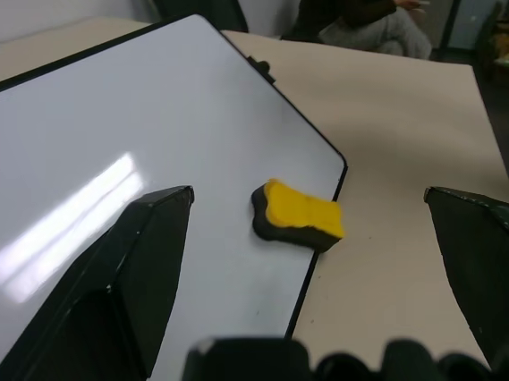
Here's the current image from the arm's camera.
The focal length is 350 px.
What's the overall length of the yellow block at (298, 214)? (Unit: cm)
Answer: 6.9 cm
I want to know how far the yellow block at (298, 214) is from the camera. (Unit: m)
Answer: 0.230 m
